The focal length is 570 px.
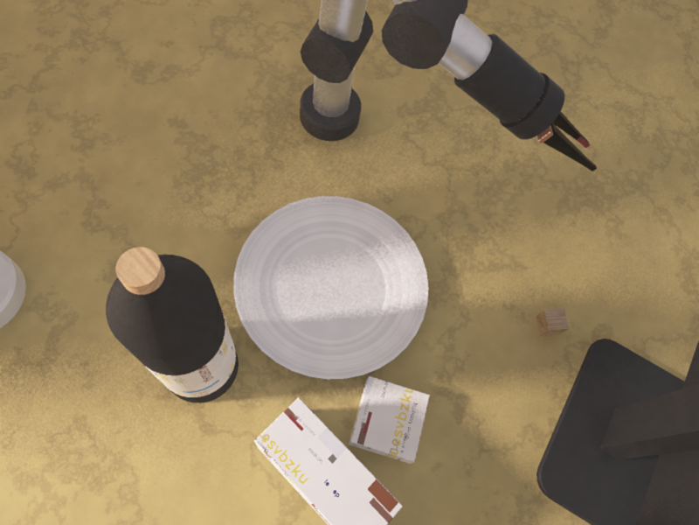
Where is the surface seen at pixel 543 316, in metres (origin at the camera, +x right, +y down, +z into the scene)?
(0.249, 0.069, 0.730)

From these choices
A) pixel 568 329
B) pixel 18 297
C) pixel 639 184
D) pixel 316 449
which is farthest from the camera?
pixel 639 184

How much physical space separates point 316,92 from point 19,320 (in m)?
0.470

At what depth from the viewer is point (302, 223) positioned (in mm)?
755

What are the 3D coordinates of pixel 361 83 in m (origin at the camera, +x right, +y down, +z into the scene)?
(0.018, -0.274, 0.872)

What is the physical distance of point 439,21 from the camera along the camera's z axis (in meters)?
0.539

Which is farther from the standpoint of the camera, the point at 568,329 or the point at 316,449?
the point at 568,329

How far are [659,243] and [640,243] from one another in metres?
0.029

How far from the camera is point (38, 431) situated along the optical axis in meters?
0.636

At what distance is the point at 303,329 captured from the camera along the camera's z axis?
70.8 centimetres

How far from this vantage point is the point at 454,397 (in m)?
0.697

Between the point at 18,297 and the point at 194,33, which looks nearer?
the point at 18,297

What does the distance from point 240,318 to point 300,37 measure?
0.475 meters

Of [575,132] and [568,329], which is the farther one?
[568,329]

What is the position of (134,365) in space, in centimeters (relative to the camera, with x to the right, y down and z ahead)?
(-25.5, 12.2, 67.5)

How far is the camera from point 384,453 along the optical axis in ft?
2.118

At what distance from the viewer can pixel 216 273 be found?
0.729 m

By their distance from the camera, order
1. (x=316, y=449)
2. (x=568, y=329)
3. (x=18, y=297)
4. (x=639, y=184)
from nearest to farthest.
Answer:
(x=316, y=449) → (x=18, y=297) → (x=568, y=329) → (x=639, y=184)

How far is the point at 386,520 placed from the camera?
1.804 feet

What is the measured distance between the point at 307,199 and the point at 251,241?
0.095m

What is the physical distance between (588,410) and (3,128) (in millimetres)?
856

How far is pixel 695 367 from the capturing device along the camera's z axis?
2.087ft

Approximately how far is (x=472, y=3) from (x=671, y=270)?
1.765 ft
